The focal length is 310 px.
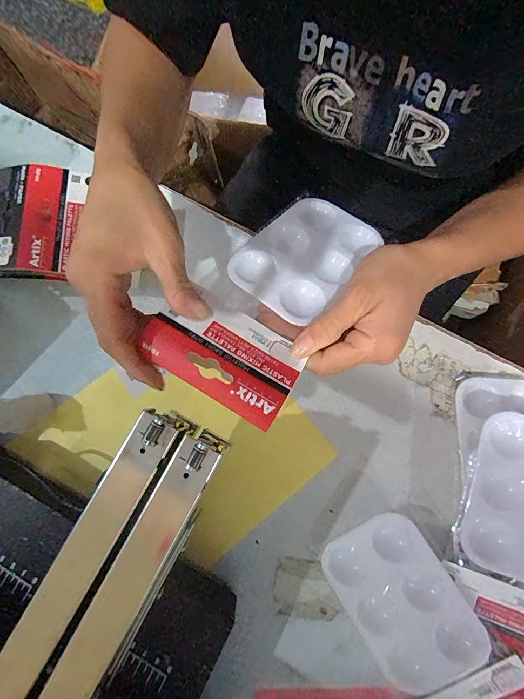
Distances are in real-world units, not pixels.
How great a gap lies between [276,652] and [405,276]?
309mm

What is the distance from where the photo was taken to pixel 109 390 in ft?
0.99

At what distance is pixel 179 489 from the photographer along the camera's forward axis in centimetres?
17.8

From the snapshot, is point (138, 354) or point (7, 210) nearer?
point (138, 354)

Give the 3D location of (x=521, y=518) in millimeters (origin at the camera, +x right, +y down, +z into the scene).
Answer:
(203, 132, 244)

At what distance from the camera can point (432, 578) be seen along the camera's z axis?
24.4 cm

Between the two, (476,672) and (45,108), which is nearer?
(476,672)

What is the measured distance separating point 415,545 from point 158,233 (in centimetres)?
29.7

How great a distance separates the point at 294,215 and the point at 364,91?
3.74 inches

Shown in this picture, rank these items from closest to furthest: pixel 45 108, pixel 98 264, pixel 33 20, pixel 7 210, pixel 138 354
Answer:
pixel 98 264 → pixel 138 354 → pixel 7 210 → pixel 45 108 → pixel 33 20

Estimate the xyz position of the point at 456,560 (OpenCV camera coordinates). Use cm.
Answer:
(15.4, 16.7, 24.7)

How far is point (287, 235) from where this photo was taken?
255 millimetres

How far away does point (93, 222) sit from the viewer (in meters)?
0.17

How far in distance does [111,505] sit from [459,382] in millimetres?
309

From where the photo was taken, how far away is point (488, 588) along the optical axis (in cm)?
24.2

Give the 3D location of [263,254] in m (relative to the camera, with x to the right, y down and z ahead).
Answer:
(0.001, -0.074, 0.242)

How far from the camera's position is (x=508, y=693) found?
224 mm

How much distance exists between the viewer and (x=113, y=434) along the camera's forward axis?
0.29 m

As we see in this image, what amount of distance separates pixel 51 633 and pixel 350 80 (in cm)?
39.3

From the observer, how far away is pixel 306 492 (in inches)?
11.13

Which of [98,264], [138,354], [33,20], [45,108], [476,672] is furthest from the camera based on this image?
[33,20]

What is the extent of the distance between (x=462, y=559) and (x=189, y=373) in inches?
10.18

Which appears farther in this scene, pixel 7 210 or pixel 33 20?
pixel 33 20
